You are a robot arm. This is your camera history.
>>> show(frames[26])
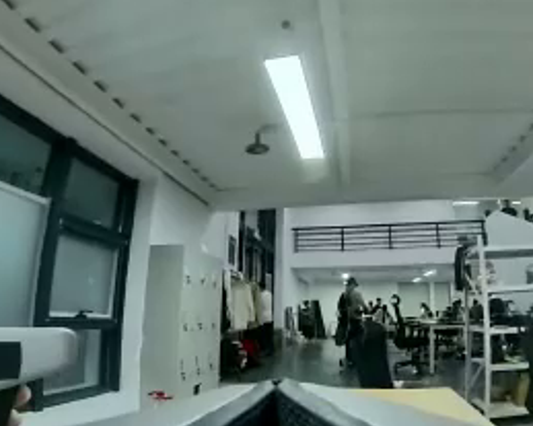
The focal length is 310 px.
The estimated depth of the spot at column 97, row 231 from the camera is 2.65 metres.
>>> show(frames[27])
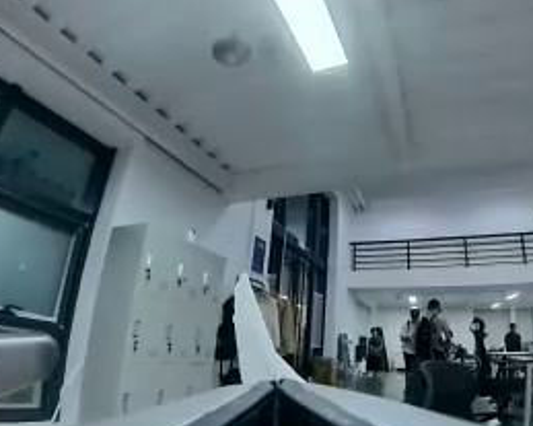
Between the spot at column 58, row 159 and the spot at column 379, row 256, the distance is 4.39 metres.
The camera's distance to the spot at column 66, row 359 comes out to 1.84 metres.
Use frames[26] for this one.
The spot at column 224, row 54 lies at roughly 1.94 metres from the camera.
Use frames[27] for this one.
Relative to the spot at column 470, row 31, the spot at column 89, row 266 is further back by 0.64 metres.
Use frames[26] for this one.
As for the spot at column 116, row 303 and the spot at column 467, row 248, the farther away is the spot at column 467, row 248.
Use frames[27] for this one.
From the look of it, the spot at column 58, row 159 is 2.19 metres from the camera.
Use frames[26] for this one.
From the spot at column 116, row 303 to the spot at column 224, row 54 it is 2.37 metres.
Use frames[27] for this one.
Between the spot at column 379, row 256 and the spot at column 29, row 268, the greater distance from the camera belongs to the spot at column 379, row 256.
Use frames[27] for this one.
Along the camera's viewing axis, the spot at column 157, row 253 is 1.92 metres out.
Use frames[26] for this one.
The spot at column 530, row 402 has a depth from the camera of 1.83 metres.
